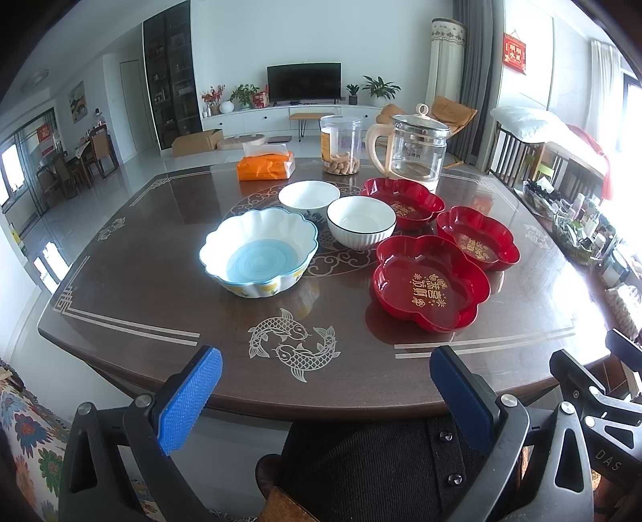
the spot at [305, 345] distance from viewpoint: 29.2 cm
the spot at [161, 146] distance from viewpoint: 264.4 cm
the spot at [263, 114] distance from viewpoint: 242.2 cm
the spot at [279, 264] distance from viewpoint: 37.4 cm
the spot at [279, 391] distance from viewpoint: 25.1 cm
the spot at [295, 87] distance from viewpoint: 228.3 cm
